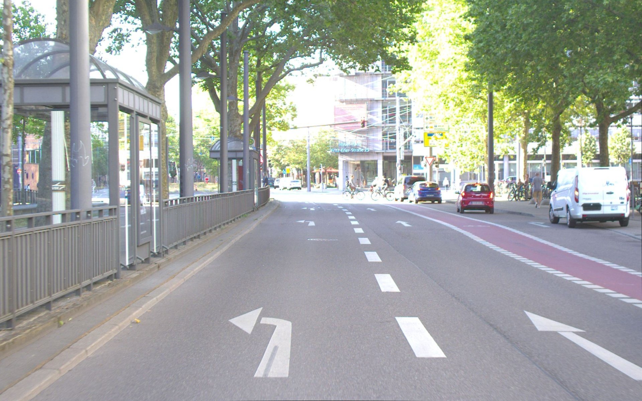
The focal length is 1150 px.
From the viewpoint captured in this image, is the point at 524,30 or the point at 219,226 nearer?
the point at 219,226

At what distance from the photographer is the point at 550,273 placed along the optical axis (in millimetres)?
20002

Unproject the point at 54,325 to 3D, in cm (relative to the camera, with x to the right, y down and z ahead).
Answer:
(-245, 119, 1063)

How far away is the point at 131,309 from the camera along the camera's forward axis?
12.9 m

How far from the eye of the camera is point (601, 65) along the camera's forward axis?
141ft

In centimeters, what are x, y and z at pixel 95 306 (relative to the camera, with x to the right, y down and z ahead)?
(-240, 117, 1230)

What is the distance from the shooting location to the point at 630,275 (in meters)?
19.9

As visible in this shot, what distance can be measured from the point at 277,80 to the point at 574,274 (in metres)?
47.6

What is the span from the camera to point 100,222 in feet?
43.6

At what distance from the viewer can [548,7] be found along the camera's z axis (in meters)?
43.5

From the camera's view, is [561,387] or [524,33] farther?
[524,33]

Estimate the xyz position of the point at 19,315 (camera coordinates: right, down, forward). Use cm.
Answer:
(-254, 101, 974)

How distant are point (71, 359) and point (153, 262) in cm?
699

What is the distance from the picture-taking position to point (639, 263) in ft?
75.6

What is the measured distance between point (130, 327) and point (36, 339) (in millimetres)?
1805

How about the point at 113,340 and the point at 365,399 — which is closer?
the point at 365,399

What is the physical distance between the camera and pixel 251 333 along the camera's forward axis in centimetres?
1170

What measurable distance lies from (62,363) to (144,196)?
730 cm

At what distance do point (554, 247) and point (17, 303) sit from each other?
65.5 ft

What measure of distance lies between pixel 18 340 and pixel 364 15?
25797 mm

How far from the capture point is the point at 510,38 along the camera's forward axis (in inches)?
1844

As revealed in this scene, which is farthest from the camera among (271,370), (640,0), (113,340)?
(640,0)

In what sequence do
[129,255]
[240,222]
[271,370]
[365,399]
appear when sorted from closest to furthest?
[365,399] → [271,370] → [129,255] → [240,222]
